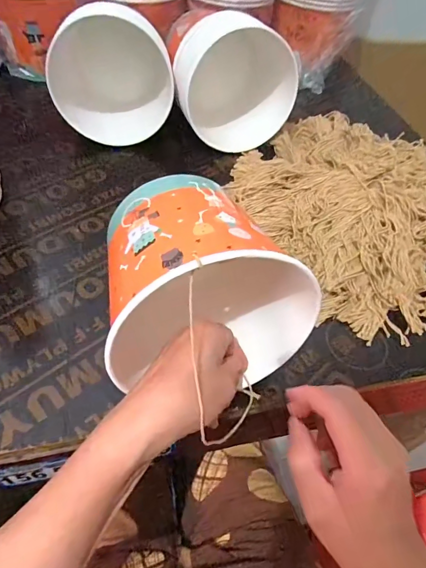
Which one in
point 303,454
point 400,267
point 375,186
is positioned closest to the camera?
point 303,454

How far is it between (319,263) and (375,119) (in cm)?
48.0

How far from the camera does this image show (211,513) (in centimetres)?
51.7

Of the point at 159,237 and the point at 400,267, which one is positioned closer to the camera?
the point at 159,237

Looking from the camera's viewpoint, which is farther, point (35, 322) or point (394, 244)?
point (394, 244)

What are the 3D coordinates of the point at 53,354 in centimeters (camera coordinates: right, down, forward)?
(-14.8, 6.5, 35.5)

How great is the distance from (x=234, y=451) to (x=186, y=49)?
1.906 feet

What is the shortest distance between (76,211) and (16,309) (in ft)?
0.51

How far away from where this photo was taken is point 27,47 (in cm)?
64.3

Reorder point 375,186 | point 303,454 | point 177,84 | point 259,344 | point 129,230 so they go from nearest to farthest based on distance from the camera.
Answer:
point 303,454
point 129,230
point 259,344
point 375,186
point 177,84

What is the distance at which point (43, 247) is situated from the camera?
442 millimetres

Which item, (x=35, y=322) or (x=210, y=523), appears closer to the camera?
(x=35, y=322)

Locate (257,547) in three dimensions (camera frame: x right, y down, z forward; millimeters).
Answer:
(53, 309, 449)

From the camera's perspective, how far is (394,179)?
0.47 metres

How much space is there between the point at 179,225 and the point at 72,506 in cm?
18.7

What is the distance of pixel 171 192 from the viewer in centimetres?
30.2

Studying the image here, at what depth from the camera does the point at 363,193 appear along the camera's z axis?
0.47 metres

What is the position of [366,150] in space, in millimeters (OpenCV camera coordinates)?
(220, -192, 547)

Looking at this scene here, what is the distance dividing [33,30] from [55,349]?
0.56 meters

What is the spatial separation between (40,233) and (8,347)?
155mm

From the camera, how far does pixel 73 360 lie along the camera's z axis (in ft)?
1.16

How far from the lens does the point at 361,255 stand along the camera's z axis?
41.5cm

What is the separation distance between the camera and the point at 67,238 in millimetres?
453
